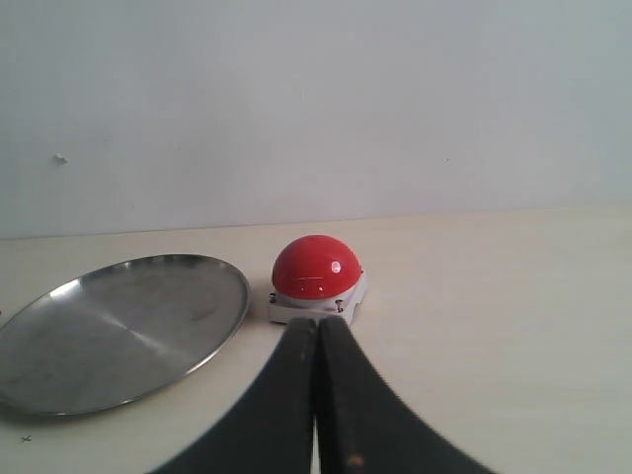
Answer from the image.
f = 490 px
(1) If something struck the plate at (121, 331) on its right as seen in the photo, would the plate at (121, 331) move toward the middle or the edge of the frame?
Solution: the edge
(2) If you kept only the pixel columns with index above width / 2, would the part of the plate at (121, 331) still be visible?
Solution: no
